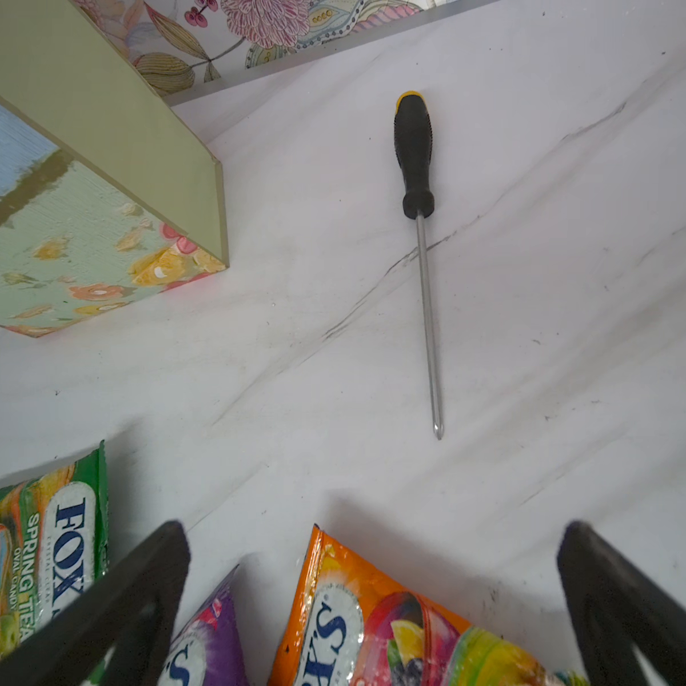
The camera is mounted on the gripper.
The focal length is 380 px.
Prompt: If you trim the photo inward from its right edge, which gets cut off first, the black-handled screwdriver at (412, 118) or the green packet at (27, 541)?
[1] the black-handled screwdriver
[2] the green packet
Response: [1] the black-handled screwdriver

Prompt: If you extend the line from the green packet at (27, 541) through the black-handled screwdriver at (412, 118) beyond the black-handled screwdriver at (412, 118), does it keep heading left or right horizontally?
[1] right
[2] left
Response: [1] right

Prompt: With scissors working up from the picture's bottom, which of the black-handled screwdriver at (412, 118) or the green packet at (27, 541) do they reach first?
[1] the green packet
[2] the black-handled screwdriver
Response: [1] the green packet

